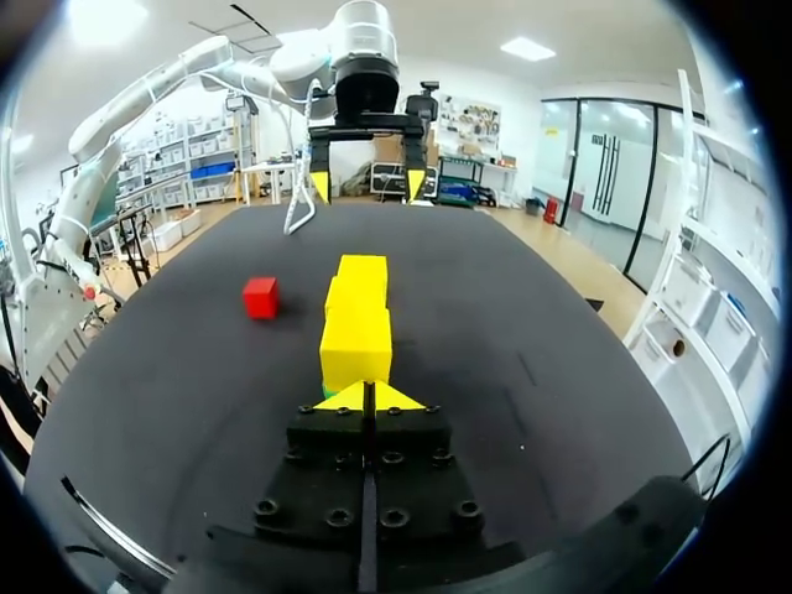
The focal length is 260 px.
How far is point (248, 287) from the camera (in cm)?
24.4
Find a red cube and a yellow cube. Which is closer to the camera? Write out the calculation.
Red cube: at (260, 293), depth ~ 23.9 cm
Yellow cube: at (355, 352), depth ~ 10.0 cm
Depths: 10.0 < 23.9
Answer: yellow cube
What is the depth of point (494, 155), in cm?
396.3
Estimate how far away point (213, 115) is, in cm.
297.4
